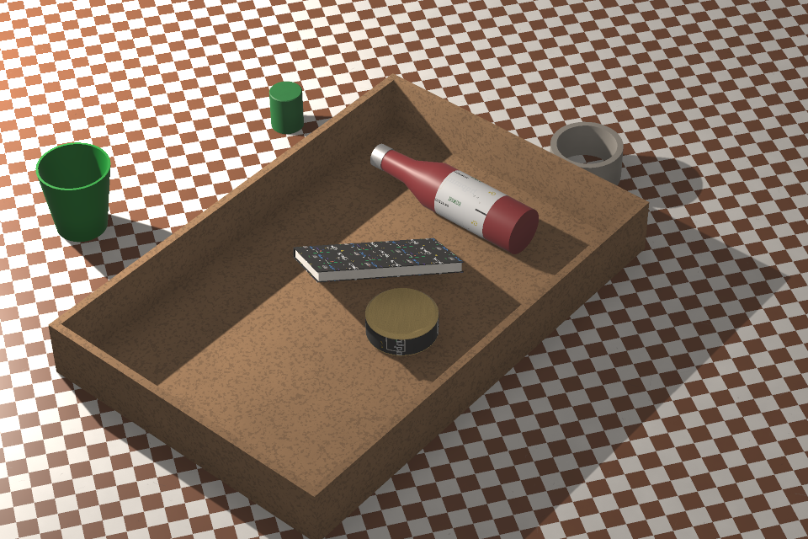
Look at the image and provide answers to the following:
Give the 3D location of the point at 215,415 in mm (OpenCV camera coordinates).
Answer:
(-211, 163, 2289)

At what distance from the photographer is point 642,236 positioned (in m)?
2.470

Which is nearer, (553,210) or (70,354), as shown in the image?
(70,354)

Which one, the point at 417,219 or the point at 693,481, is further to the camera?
the point at 417,219

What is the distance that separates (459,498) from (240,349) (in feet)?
1.105

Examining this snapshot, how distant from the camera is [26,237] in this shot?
251.7 centimetres

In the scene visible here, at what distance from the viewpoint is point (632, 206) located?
2450mm

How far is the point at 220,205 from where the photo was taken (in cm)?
244.2

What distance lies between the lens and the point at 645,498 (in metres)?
2.198

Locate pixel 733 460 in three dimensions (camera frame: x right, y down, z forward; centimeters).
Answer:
(36.0, 20.8, 223.7)

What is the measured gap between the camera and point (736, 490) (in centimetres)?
220.5

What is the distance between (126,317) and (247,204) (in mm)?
213

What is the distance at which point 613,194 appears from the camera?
246.0cm

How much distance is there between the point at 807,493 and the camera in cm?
220.0

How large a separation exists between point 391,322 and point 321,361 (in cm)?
9.3

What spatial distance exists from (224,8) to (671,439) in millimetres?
988

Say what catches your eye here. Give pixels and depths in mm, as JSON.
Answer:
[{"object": "bottle", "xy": [462, 199], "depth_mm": 2478}, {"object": "book", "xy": [377, 259], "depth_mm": 2383}]

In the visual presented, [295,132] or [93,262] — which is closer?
[93,262]
